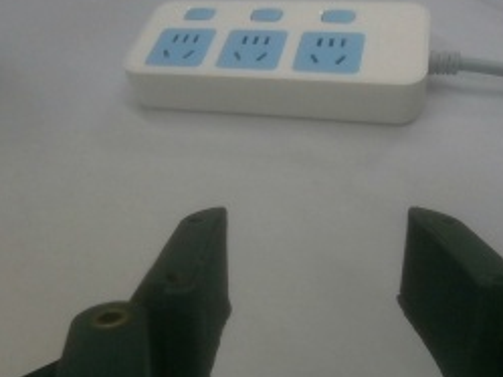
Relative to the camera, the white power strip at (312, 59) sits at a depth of 23 centimetres.
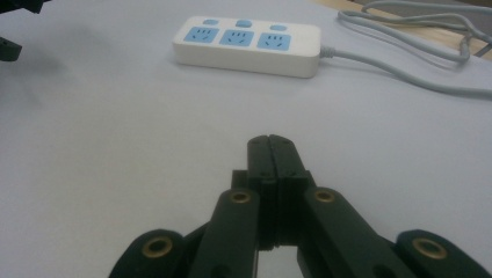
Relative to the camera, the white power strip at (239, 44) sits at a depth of 28 centimetres.
